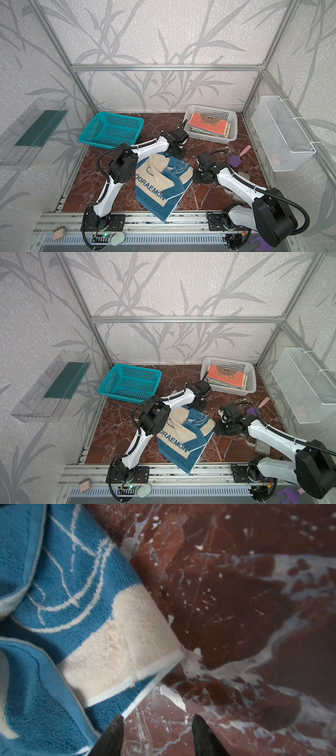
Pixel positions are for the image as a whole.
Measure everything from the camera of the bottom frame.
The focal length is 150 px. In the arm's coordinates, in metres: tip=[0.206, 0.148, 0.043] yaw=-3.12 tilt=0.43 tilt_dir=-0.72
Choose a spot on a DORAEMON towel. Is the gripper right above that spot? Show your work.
DORAEMON towel: pixel (53, 584)
Going straight down, the gripper lands at: (167, 694)
Gap right in the image ≈ -0.092 m
Gap up in the image ≈ 0.085 m
Image right, in the arm's axes = (cos(yaw), sin(yaw)) = (cos(-3.12), sin(-3.12)) = (-1.000, -0.022)
Image up, in the arm's axes = (-sin(yaw), cos(yaw)) = (0.022, -1.000)
Move = gap right × image right + gap up × image up = -0.092 × (-1.000, -0.022) + 0.085 × (0.022, -1.000) = (0.094, -0.083) m
New position = tip + move = (0.206, 0.148) + (0.094, -0.083) = (0.300, 0.065) m
Length of the move = √(0.094² + (-0.083)²) = 0.125 m
Lined up (within 0.02 m)? 0.125 ≥ 0.02, so no
